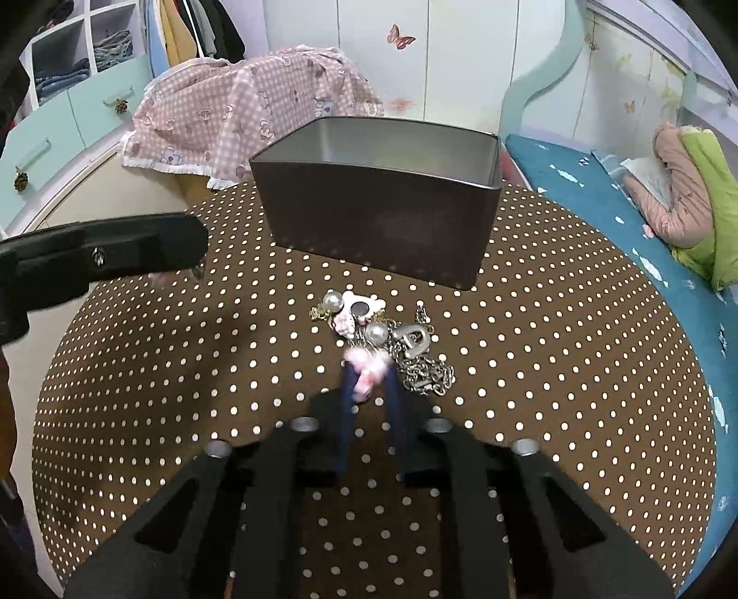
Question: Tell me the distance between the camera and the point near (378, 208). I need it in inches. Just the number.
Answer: 5.6

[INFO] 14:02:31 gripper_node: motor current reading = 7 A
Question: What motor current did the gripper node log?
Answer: 7 A

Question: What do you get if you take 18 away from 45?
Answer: Taking 18 away from 45 leaves 27.

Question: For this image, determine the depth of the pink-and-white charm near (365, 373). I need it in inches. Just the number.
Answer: 4.9

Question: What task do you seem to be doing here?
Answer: I seem to be picking up the small chains and charms, perhaps to put them in the dark box.

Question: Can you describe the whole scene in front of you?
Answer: I see a round table with a brown cloth covered in white dots, holding a dark open box and a small pile of chains, pearl-like beads and pink and white charms. My gripper reaches in from the bottom, and another dark gripper or arm part shows on the left. Behind the table are a pink checked cloth, mint-coloured drawers, hanging clothes and a blue bed with pillows or blankets on it.

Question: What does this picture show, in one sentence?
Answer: It shows my gripper over a small heap of chains and charms beside a dark open box on a polka-dot tablecloth in a bedroom.

